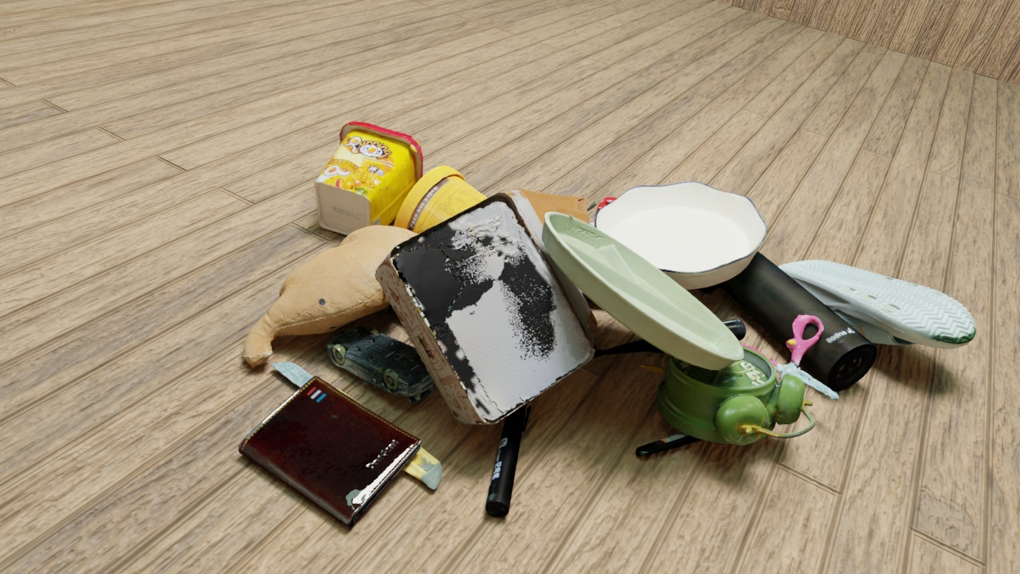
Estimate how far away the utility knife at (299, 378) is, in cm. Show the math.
Opposite edges: (287, 361), (441, 480)
Physical size parallel to the image plane ≈ 17.5 cm
Size in pixels = √((441 - 287)² + (480 - 361)²) = 195 px
Focal length ≈ 730 px
Distance from the camera = focal length × physical size / size in pixels = 730 × 17.5 / 195 = 65.5 cm
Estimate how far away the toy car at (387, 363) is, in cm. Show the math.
Opposite edges: (329, 340), (435, 386)
Physical size parallel to the image plane ≈ 11.1 cm
Size in pixels = √((435 - 329)² + (386 - 340)²) = 116 px
Distance from the camera = focal length × physical size / size in pixels = 730 × 11.1 / 116 = 69.9 cm
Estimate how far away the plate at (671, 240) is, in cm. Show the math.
Opposite edges: (595, 227), (767, 227)
Physical size parallel to the image plane ≈ 21.3 cm
Size in pixels = 767 - 595 = 172 px
Distance from the camera = focal length × physical size / size in pixels = 730 × 21.3 / 172 = 90.4 cm
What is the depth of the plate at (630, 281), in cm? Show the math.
Opposite edges: (544, 220), (740, 360)
Physical size parallel to the image plane ≈ 23.1 cm
Size in pixels = √((740 - 544)² + (360 - 220)²) = 241 px
Distance from the camera = focal length × physical size / size in pixels = 730 × 23.1 / 241 = 70.0 cm
